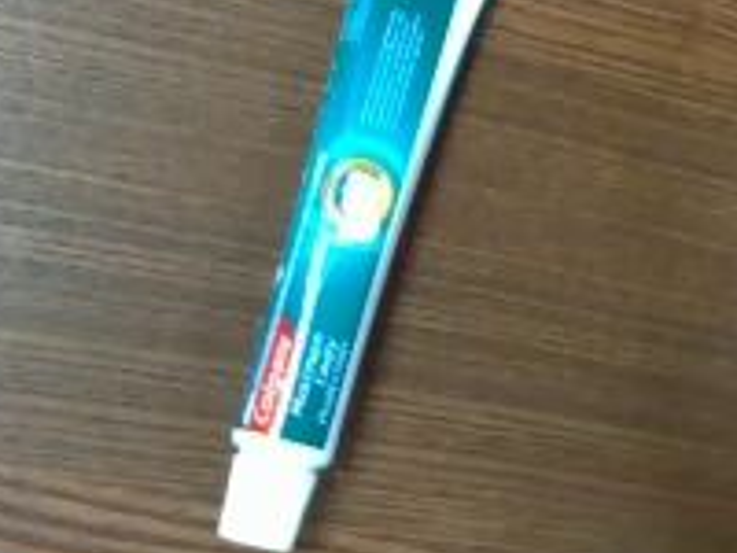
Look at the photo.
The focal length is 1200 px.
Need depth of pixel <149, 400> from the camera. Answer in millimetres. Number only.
271
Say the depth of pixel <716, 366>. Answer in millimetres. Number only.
287
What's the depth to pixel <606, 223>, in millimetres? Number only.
286
